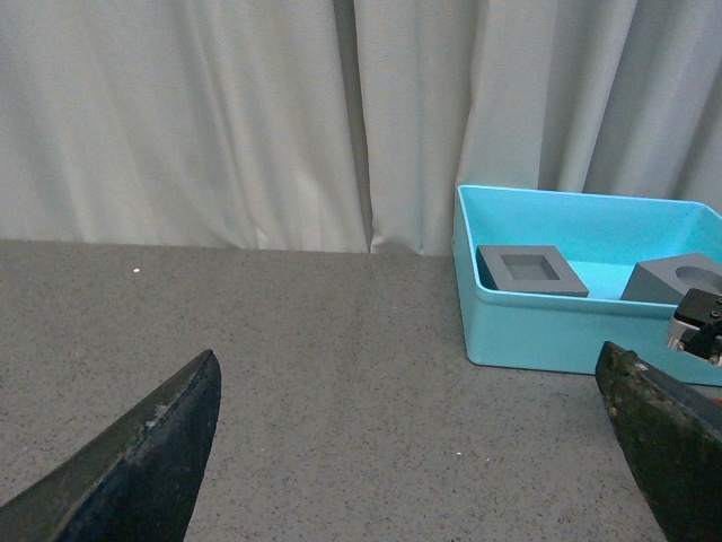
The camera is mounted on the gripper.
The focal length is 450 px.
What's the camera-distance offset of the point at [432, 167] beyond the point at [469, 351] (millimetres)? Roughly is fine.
123 millimetres.
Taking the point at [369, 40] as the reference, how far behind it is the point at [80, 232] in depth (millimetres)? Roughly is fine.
176 millimetres.
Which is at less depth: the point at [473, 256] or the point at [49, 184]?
The point at [473, 256].
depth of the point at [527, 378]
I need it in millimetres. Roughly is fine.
460 millimetres.
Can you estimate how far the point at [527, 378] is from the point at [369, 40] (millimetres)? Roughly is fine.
396 millimetres.
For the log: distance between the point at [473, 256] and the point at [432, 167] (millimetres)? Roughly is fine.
187 millimetres.
